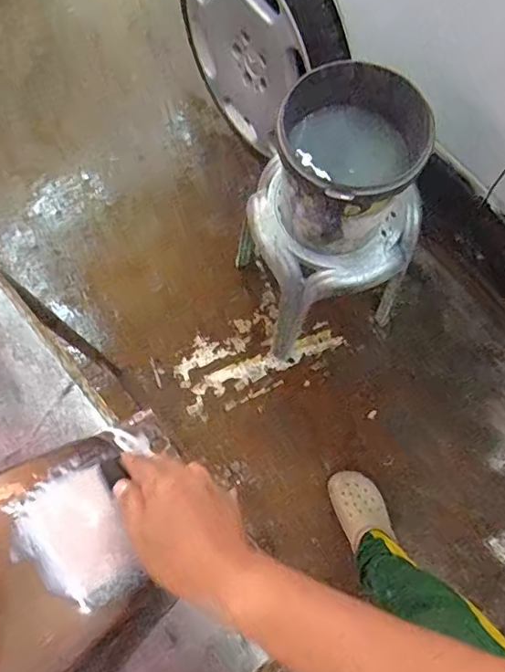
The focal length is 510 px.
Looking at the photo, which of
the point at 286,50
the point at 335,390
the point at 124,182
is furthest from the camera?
the point at 124,182

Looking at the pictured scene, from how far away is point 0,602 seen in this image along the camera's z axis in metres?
0.36

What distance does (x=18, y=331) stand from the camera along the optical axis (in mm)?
579

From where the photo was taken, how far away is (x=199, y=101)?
1440 mm

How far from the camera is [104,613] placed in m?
0.39

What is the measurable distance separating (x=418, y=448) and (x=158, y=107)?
1.17 meters

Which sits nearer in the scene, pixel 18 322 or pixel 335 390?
pixel 18 322

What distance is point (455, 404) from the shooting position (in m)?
1.30

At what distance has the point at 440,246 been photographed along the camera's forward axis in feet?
4.32

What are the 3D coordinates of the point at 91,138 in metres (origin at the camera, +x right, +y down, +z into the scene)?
(-0.459, -0.564, 1.461)

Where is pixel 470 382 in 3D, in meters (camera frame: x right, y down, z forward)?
(0.558, 0.118, 1.300)

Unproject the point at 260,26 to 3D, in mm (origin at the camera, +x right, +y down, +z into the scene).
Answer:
(17, -656, 1088)

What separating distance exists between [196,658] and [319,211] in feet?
2.01

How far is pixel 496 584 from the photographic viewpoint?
3.814 ft

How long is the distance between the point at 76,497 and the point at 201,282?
3.205 feet

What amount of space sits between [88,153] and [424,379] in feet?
3.65

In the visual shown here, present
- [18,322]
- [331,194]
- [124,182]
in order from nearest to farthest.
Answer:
[18,322], [331,194], [124,182]

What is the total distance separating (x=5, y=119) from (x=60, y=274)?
0.53 metres

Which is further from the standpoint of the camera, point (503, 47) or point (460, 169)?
point (460, 169)

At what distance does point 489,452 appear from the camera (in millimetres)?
1248

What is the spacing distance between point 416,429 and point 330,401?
23.2 centimetres

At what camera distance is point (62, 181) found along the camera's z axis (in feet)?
4.68
